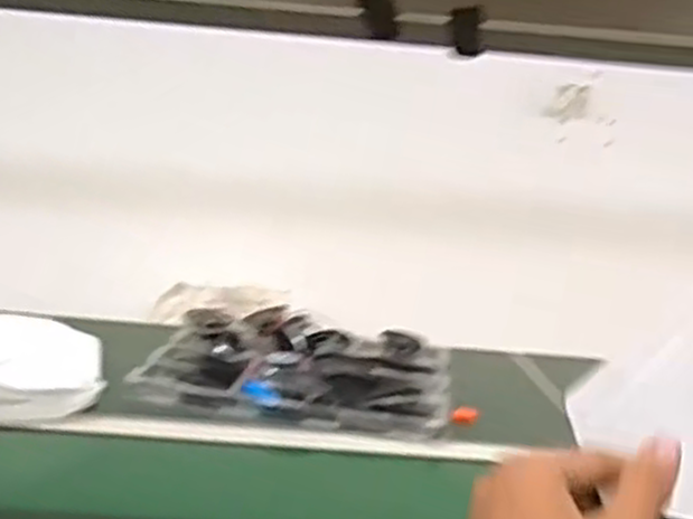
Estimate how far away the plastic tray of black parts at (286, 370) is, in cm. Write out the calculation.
Opposite edges: (124, 378), (449, 413)
Real size ≈ 44.4 cm
Apparent size = √((449 − 124)² + (413 − 378)²) = 327 px
Focal length ≈ 880 px
Distance from the camera = focal length × real size ÷ apparent size = 880 × 44.4 ÷ 327 = 119.5 cm
